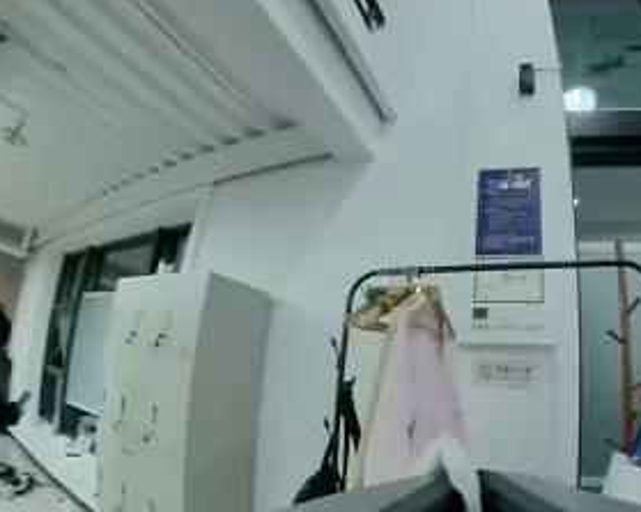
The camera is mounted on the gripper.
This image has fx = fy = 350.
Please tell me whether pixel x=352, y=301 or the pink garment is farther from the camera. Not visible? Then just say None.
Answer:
pixel x=352, y=301
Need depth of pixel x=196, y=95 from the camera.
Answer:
7.2 ft
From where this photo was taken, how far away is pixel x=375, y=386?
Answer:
2.8 ft
